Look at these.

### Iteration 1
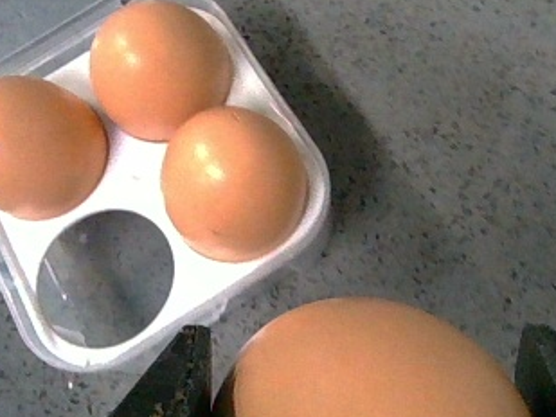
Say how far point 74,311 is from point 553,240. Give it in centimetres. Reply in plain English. 15.3 cm or so.

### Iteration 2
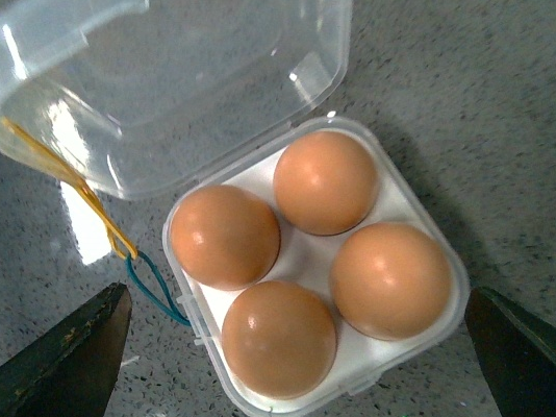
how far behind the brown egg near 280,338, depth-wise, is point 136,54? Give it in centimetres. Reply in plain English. That's about 11.8 cm.
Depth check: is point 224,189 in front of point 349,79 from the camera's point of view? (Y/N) Y.
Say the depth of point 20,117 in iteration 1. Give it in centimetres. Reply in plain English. Approximately 20.2 cm.
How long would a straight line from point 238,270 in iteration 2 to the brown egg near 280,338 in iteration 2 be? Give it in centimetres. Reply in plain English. 3.1 cm or so.
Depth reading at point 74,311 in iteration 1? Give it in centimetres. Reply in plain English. 22.7 cm.
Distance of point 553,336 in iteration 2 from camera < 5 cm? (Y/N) N.
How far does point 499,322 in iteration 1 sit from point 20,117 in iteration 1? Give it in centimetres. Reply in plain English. My estimate is 15.4 cm.
